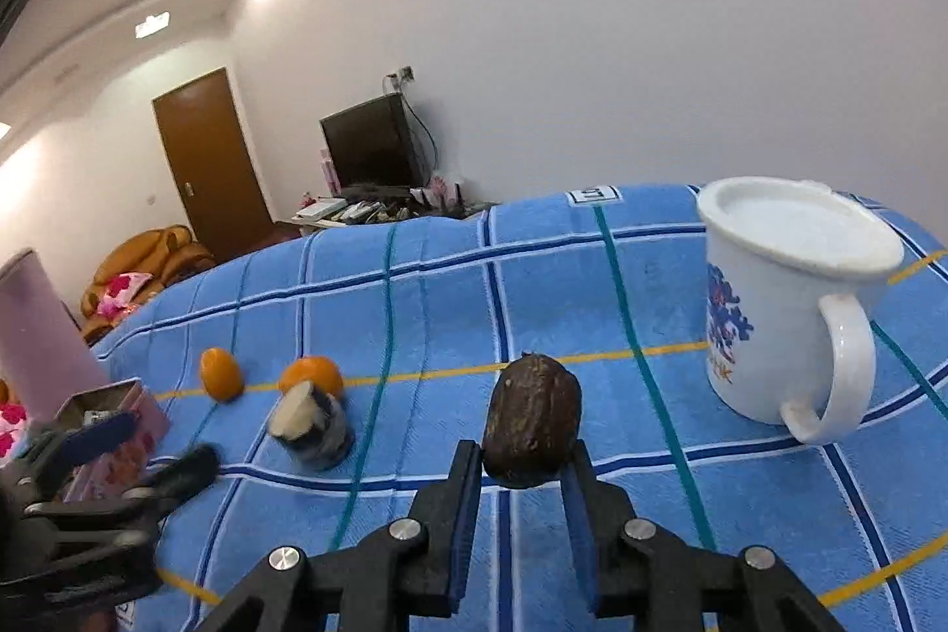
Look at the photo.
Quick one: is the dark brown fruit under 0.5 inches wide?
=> Nope
